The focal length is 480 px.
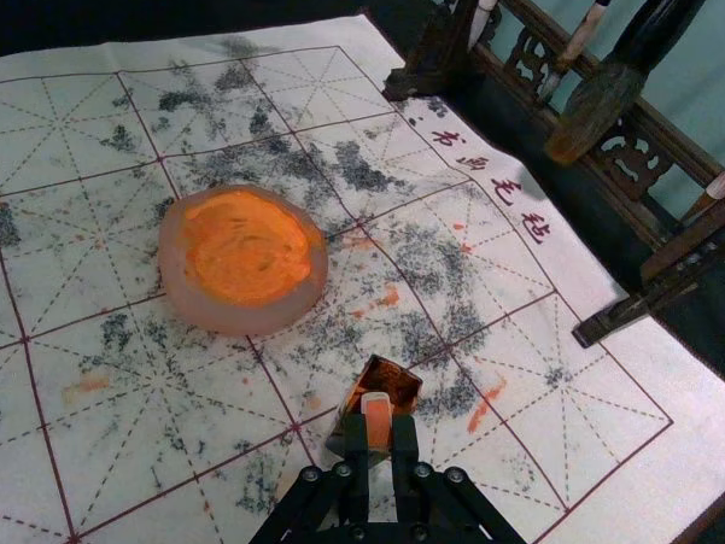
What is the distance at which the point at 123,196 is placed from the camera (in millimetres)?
291

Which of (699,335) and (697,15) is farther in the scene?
(697,15)

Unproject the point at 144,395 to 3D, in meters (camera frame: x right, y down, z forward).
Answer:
(-0.104, 0.059, 0.224)

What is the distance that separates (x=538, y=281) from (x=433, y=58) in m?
0.205

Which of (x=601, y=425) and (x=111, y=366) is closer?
(x=111, y=366)

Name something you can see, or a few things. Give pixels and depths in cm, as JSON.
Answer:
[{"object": "orange-ended block", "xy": [375, 411], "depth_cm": 15.8}]

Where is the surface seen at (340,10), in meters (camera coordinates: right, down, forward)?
(-0.022, -0.264, 0.478)

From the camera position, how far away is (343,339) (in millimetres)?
261

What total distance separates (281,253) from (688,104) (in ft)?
1.090

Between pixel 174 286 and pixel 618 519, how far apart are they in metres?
0.256

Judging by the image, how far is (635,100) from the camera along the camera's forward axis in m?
0.268

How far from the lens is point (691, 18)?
23.2 centimetres

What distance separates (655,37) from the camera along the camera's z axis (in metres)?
0.239

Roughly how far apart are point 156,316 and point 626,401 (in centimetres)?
27.2

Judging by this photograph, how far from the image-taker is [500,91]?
44.6cm

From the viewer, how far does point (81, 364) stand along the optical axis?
226mm

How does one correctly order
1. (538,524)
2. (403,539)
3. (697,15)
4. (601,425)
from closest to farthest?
(403,539)
(538,524)
(601,425)
(697,15)

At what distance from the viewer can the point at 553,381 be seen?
0.904 feet
